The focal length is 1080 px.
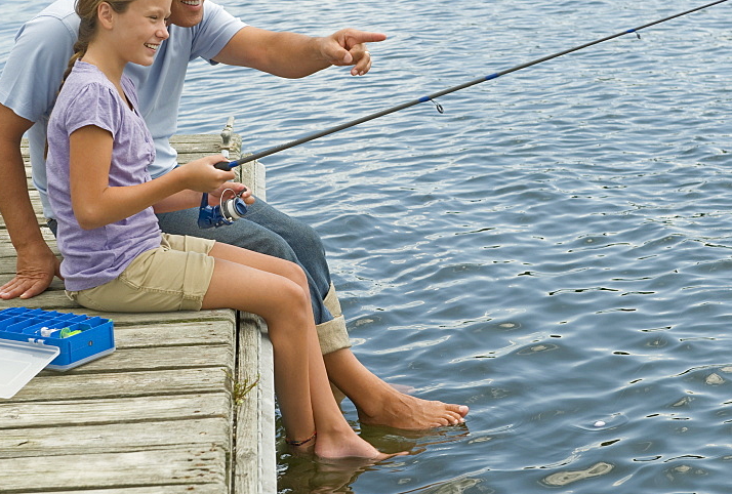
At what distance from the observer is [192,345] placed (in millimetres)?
3104

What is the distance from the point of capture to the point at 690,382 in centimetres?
416

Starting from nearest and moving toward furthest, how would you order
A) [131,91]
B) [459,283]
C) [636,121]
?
[131,91], [459,283], [636,121]

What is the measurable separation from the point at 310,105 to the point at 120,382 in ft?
19.6

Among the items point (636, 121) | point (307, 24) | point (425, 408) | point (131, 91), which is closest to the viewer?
point (131, 91)

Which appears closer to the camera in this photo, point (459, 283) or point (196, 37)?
point (196, 37)

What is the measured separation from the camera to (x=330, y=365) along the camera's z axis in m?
3.72

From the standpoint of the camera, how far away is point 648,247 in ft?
17.8

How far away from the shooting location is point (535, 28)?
10.4 metres

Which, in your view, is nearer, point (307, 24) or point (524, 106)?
point (524, 106)

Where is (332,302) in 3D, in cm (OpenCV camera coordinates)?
(-12, 20, 380)

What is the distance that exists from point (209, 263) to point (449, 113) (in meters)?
5.16

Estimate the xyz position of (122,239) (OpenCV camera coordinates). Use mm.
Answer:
(-700, -22, 3123)

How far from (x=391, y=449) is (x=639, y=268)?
1.96m

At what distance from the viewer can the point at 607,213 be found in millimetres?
5883

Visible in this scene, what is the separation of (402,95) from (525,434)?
5.00 m

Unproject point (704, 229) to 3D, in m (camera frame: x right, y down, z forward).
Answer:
(1.77, -0.09, 5.57)

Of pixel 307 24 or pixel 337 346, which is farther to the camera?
pixel 307 24

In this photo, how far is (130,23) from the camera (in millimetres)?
3025

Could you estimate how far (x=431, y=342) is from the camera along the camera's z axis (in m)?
4.69

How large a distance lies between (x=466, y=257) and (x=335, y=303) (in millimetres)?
1821

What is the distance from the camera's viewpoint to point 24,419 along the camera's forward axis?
8.87 ft

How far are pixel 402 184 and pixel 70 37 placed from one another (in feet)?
12.0
